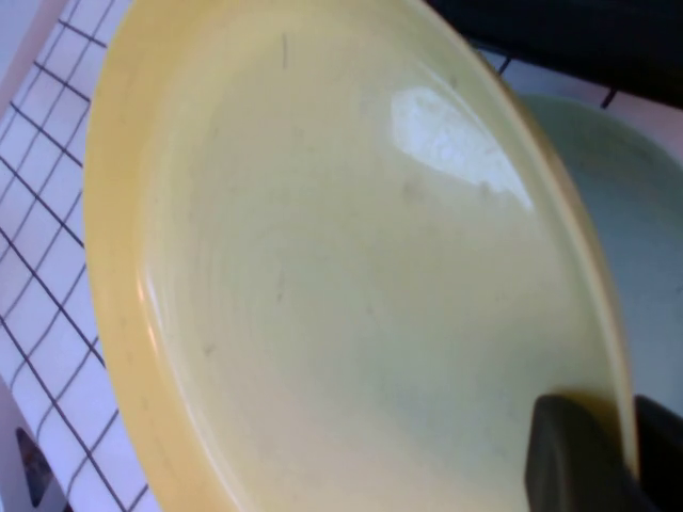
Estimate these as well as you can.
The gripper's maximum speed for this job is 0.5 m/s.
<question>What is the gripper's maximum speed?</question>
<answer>The gripper's maximum speed is 0.5 m/s.</answer>
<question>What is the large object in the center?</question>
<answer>A plate</answer>
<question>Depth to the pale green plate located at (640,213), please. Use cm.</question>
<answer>23.5 centimeters</answer>
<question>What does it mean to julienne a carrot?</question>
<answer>Cut it into thin matchsticks</answer>
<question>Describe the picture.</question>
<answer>A pale plate with a yellowish rim is held tilted close to the camera by a dark gripper, with another bluish-green round item and a white surface with dark grid lines behind it.</answer>
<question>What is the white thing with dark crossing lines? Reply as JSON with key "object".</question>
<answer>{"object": "grid-patterned surface"}</answer>
